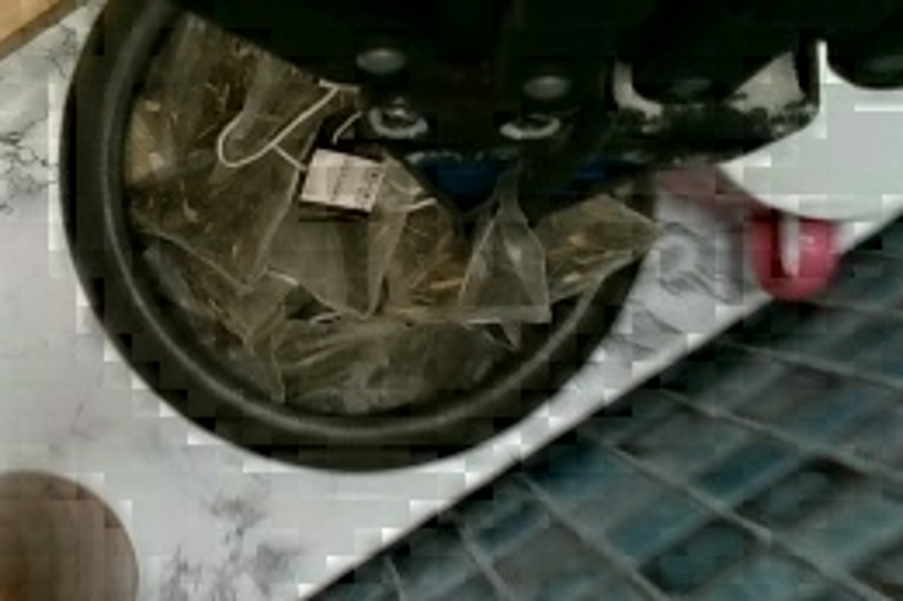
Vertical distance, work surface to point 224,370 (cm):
13.8
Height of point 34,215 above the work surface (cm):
0.0
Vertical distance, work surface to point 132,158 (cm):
13.4
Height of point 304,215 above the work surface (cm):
14.7
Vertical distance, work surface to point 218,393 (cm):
14.1
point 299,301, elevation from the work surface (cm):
14.1
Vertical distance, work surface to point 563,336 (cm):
14.3
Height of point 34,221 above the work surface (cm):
0.0
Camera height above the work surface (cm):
42.2
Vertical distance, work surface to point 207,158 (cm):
14.2
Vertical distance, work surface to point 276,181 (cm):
14.7
